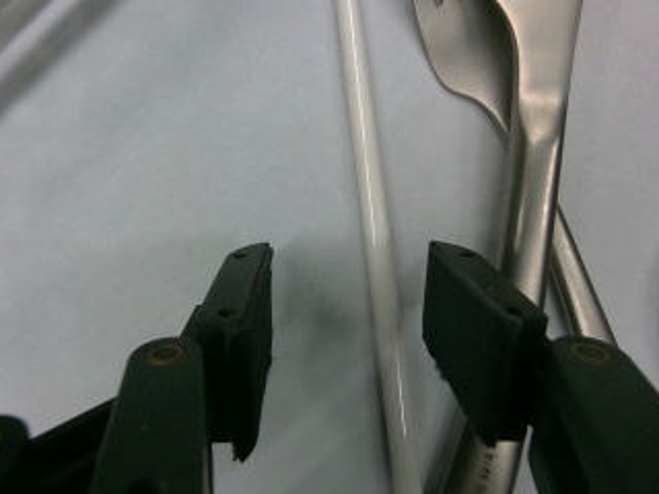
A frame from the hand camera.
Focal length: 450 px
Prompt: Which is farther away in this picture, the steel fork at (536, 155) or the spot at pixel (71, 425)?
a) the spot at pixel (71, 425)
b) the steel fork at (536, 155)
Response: b)

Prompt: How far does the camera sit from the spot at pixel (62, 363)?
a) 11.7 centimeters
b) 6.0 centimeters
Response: a)

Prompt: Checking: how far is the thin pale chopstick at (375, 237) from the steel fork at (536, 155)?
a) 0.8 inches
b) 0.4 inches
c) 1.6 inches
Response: c)

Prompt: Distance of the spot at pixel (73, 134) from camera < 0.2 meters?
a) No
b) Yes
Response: b)

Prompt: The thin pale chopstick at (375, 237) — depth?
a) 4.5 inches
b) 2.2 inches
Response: a)

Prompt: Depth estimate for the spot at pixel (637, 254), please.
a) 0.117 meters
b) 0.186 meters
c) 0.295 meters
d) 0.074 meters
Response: a)

